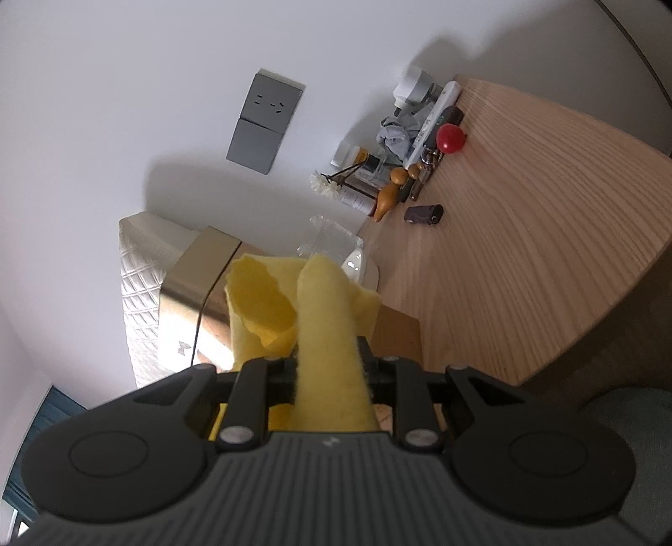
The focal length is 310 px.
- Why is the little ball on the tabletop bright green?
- The little ball is actually red, not green.
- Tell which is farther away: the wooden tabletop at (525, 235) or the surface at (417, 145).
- The surface at (417, 145) is deeper.
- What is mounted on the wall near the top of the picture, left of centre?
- A grey power socket panel
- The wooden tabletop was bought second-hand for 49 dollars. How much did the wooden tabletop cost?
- 49 dollars
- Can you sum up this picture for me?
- A black gripper holds up a yellow cloth beside a wooden tabletop with various small items along its far edge, next to a pale wall.
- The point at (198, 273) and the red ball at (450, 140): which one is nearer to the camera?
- Pretty sure it's the point at (198, 273).
